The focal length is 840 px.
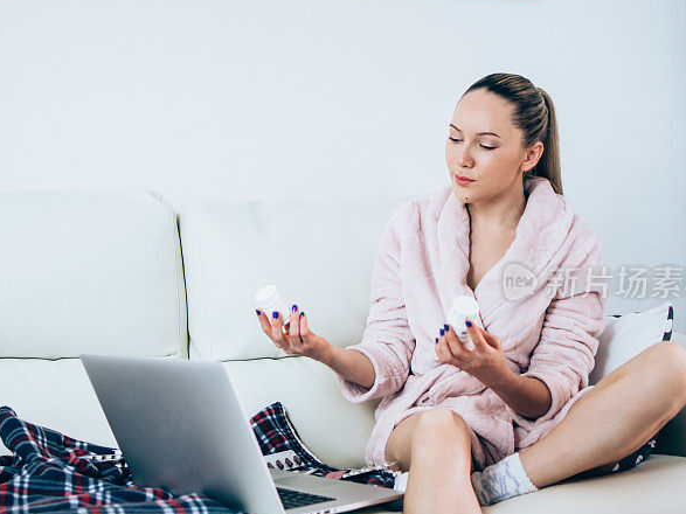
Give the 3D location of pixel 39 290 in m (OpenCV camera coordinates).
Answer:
(-0.54, 0.06, 1.45)

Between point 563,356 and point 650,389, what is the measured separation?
0.25m

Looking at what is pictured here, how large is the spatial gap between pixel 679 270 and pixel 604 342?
0.91 meters

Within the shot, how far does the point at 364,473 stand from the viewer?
4.26 ft

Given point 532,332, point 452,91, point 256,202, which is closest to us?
point 532,332

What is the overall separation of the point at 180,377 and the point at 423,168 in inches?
47.9

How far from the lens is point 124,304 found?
4.97 feet

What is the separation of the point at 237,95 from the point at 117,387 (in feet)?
3.17

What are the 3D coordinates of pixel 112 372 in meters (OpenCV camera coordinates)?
(-0.31, 0.15, 1.10)

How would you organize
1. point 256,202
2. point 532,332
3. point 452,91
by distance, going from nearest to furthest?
point 532,332
point 256,202
point 452,91

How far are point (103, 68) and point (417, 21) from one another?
76 cm

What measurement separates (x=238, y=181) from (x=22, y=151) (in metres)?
0.47

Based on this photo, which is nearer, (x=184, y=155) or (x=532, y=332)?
(x=532, y=332)

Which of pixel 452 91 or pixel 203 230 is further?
pixel 452 91

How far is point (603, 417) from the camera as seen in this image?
117 centimetres

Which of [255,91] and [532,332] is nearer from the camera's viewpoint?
[532,332]

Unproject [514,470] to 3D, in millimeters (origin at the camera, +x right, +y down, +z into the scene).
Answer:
(243, 302, 1198)

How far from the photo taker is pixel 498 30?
2141 millimetres

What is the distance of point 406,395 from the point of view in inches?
56.9

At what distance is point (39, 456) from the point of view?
115cm

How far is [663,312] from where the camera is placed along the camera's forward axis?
1.50m

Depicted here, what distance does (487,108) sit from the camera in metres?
1.48

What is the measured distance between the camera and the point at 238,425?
94 cm
